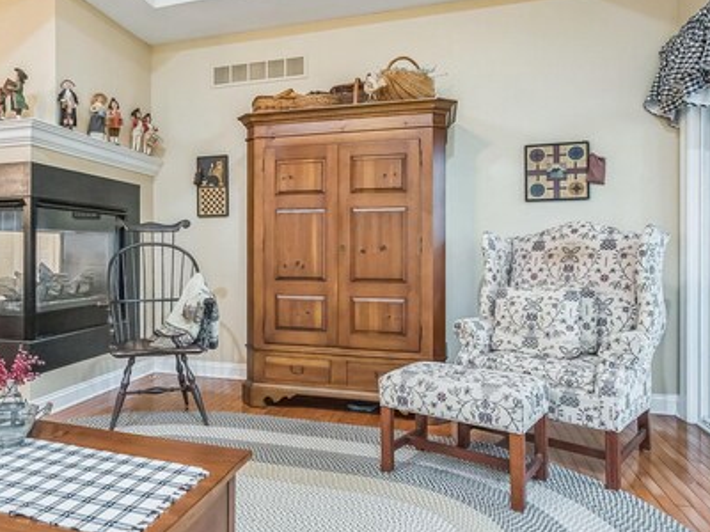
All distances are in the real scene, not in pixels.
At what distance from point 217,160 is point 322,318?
1.56 metres

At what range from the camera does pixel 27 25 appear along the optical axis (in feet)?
11.0

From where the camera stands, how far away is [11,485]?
119 cm

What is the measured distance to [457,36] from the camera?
3.98m

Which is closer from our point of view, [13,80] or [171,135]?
[13,80]

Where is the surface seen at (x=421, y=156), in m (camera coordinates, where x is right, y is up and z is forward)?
(0.37, 0.64, 3.47)

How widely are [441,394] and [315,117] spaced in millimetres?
1994

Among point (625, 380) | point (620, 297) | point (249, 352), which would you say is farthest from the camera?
point (249, 352)

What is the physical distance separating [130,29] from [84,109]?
0.86 m

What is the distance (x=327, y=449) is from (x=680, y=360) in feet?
7.37

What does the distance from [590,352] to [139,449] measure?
7.69 feet

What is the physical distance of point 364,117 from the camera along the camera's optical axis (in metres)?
3.52

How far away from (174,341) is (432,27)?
107 inches

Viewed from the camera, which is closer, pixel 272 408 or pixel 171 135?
pixel 272 408

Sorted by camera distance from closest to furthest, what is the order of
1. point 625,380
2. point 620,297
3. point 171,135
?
point 625,380
point 620,297
point 171,135

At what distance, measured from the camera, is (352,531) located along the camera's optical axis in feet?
6.55

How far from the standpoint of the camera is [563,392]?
8.32 feet

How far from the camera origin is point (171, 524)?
110 cm

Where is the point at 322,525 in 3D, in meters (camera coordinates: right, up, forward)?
(-0.12, -0.92, 2.02)

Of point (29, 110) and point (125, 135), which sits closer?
point (29, 110)

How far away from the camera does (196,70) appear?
435cm

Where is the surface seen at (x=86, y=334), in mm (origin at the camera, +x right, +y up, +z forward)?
(-1812, -461, 3628)

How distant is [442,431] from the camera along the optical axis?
3188mm
